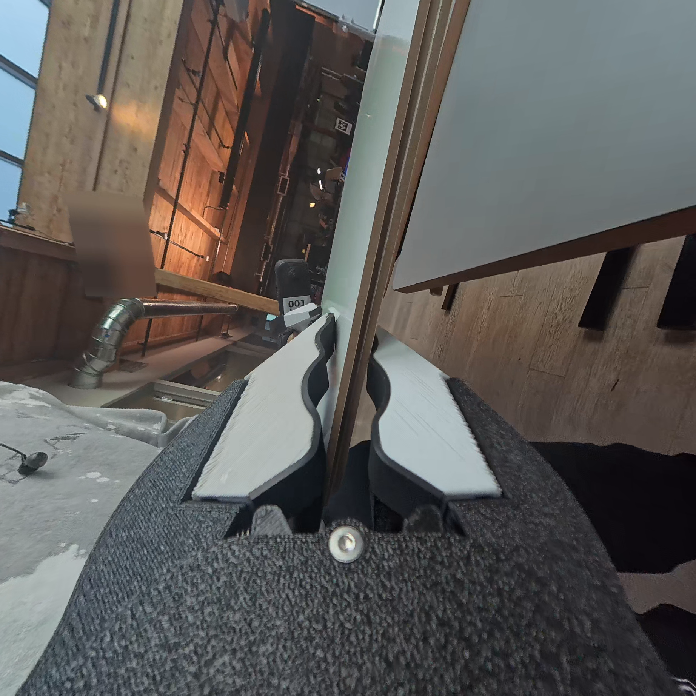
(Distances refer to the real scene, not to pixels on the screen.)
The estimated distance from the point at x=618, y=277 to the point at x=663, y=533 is 862 mm.
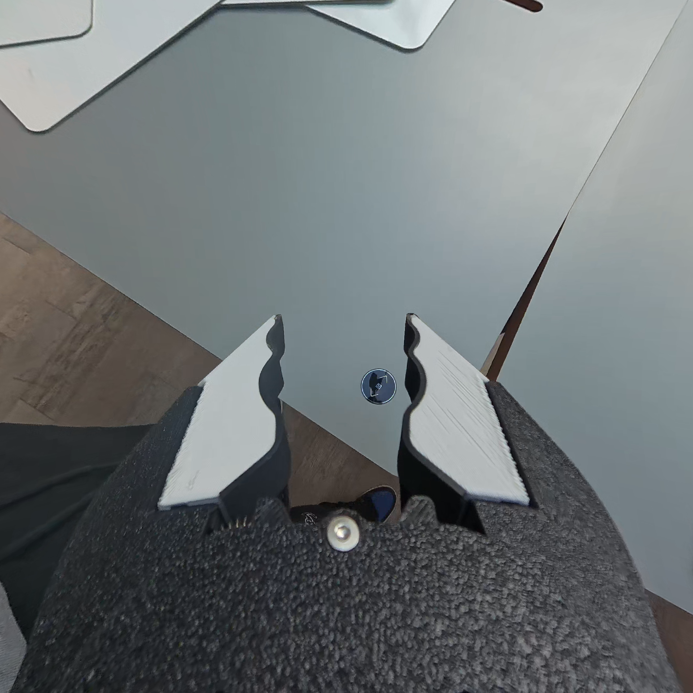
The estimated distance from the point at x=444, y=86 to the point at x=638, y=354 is 384 mm.
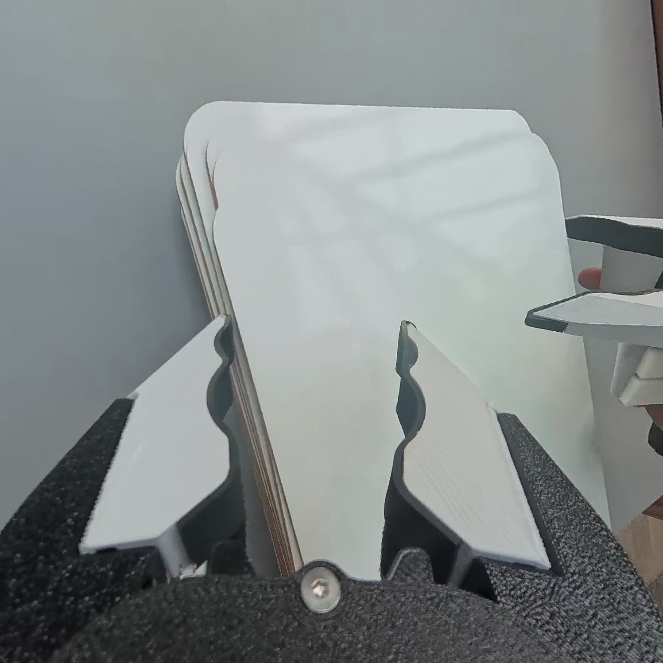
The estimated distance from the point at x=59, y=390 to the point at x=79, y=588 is 134 mm.
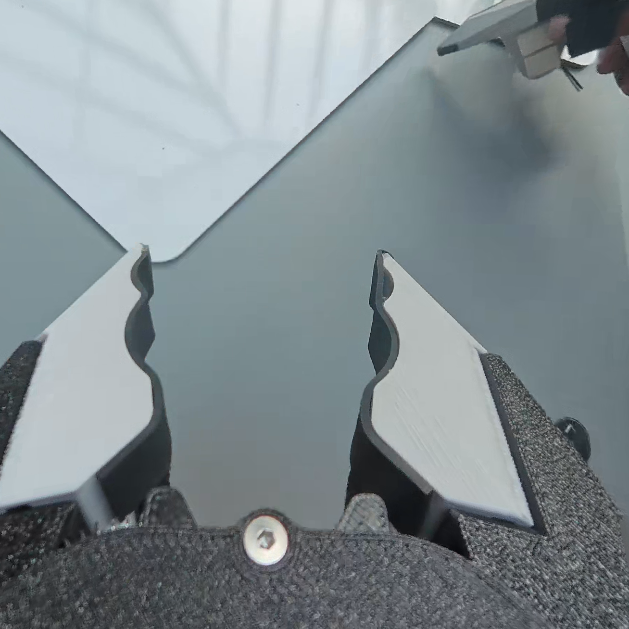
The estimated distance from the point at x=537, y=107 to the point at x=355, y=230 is 215 mm.
